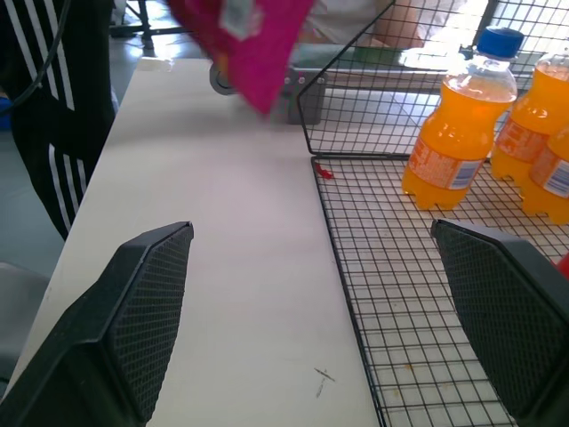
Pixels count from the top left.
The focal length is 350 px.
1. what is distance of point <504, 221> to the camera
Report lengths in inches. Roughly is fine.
13 inches
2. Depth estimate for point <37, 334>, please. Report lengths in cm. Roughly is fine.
22 centimetres
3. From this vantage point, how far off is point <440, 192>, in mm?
330 millimetres
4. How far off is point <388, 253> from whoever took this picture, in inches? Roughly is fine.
12 inches
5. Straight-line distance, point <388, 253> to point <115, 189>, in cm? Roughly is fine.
26 centimetres
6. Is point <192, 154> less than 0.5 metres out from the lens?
yes
